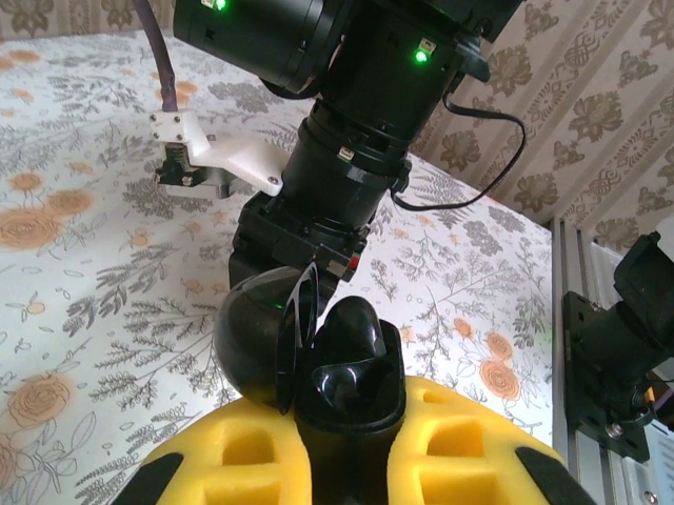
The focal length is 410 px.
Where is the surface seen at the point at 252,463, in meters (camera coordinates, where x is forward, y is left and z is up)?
(0.070, 0.015, -0.036)

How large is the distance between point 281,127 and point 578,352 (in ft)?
1.466

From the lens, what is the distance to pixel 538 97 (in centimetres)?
59.7

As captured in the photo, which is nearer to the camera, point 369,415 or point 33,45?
point 369,415

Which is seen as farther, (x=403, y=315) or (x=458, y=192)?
(x=458, y=192)

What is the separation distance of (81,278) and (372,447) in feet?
0.957

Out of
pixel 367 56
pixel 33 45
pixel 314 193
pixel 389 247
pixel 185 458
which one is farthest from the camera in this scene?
pixel 33 45

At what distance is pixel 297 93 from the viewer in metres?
0.192

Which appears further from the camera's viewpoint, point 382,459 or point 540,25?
point 540,25

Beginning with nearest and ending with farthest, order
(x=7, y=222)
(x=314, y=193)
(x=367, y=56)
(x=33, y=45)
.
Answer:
(x=367, y=56), (x=314, y=193), (x=7, y=222), (x=33, y=45)

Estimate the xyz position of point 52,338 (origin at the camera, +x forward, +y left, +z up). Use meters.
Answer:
(0.251, 0.178, -0.053)

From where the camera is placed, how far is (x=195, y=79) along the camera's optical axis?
0.576 meters

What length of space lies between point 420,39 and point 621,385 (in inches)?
15.07

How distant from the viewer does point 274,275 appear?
3.37 inches

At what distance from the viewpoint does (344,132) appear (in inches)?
7.82

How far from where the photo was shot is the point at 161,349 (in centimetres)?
27.1

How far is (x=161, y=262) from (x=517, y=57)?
0.554 m

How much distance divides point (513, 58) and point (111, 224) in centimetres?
56.6

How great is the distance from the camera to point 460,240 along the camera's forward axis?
1.672 ft

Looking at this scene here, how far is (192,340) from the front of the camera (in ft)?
0.931

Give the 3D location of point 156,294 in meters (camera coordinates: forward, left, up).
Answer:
(0.301, 0.136, -0.030)

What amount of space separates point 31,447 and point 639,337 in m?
0.454

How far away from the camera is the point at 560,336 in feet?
1.437
